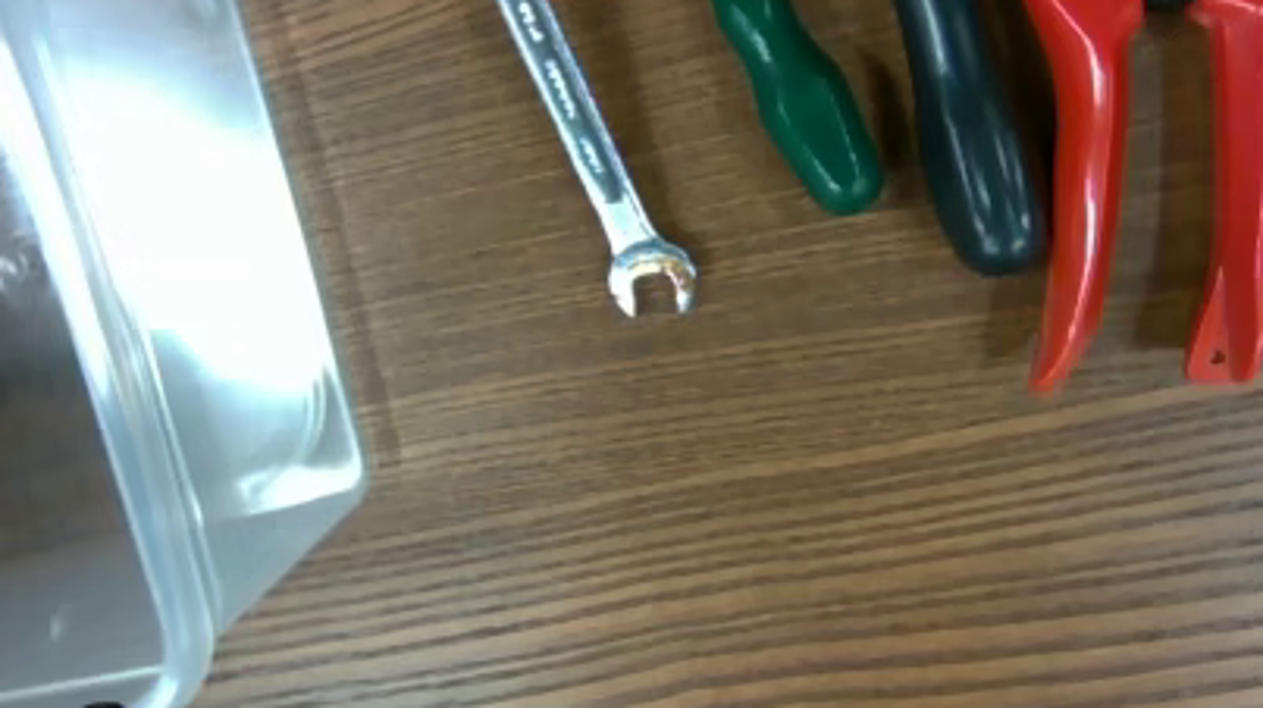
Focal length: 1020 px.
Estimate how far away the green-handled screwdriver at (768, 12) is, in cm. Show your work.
Physical size ≈ 1.6 cm
Opposite edges: (725, 34), (792, 0)
Size in the image = √((792 − 725)² + (34 − 0)²) = 75 px
Depth = focal length × physical size / size in the image = 1020 × 1.6 / 75 = 21.8 cm
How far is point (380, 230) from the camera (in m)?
0.250
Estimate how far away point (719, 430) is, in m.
0.245
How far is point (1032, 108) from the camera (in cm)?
21.7
